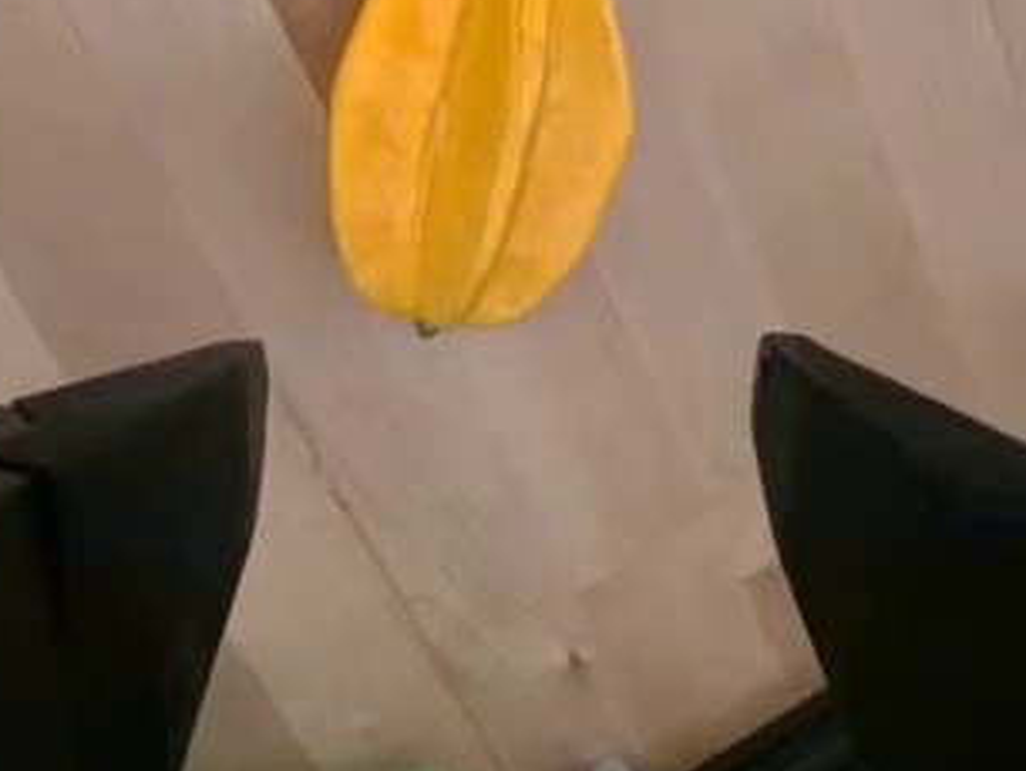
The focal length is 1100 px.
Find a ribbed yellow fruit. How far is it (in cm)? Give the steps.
Location: (482, 106)
Edges: (331, 116), (630, 116)
Size in pixels = 630 − 331 = 299 px
Actual size ≈ 7.0 cm
Distance = focal length × actual size ÷ size in pixels = 1100 × 7.0 ÷ 299 = 25.8 cm
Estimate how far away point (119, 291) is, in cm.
28.6
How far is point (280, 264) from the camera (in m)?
0.29
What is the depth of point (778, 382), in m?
0.09
